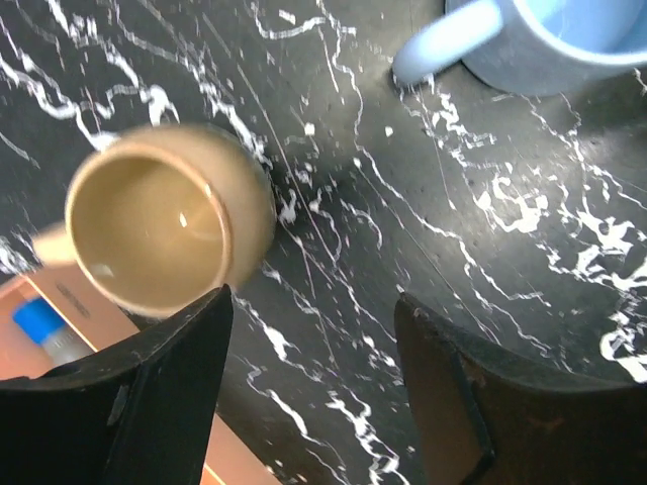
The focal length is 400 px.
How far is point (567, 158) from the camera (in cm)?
23.1
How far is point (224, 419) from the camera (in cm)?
32.9
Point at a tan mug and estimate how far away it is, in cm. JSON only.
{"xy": [172, 211], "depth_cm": 25.3}
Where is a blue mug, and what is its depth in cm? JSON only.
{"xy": [533, 47], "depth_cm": 15.0}
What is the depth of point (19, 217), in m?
0.296
